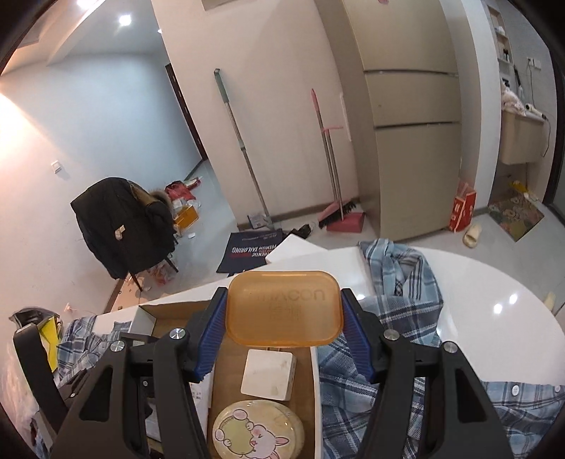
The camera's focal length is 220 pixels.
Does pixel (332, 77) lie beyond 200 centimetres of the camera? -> No
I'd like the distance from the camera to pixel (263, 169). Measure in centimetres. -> About 140.0 centimetres from the camera.
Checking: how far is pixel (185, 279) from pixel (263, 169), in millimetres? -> They're about 980 millimetres apart.
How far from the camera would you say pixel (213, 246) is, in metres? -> I'd estimate 1.708 metres.
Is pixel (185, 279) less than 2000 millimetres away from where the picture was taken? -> Yes
